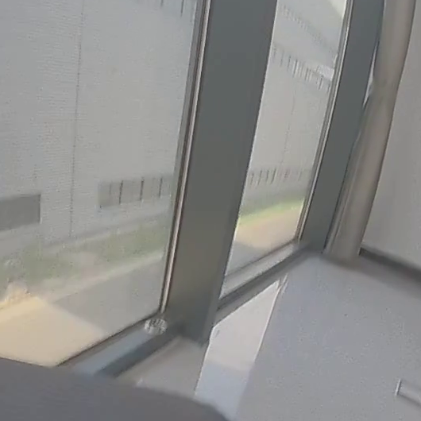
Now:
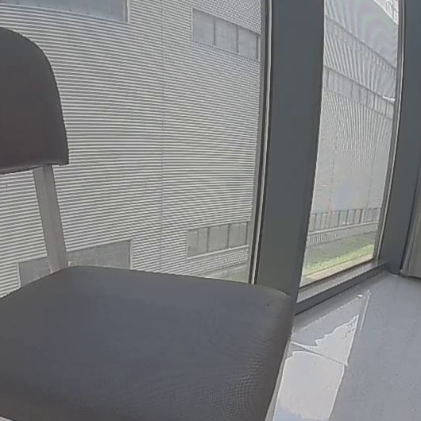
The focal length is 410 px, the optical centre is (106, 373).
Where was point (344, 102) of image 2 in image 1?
[283, 72]
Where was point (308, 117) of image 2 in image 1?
[249, 92]
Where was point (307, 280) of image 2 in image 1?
[232, 267]
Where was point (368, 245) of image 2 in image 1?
[287, 215]
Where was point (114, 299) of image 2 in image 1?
out of view
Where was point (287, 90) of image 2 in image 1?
[225, 55]
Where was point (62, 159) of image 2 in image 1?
out of view
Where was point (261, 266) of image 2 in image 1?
[179, 262]
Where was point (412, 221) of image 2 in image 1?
[339, 201]
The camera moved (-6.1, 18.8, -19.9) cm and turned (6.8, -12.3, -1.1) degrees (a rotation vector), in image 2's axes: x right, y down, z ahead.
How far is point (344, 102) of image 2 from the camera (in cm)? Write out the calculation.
Same point in image 1: (283, 72)
Lens distortion: too large to triangulate
Depth ~ 142.9 cm
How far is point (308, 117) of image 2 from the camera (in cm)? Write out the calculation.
Same point in image 1: (249, 92)
Lens distortion: too large to triangulate
Depth ~ 103.5 cm
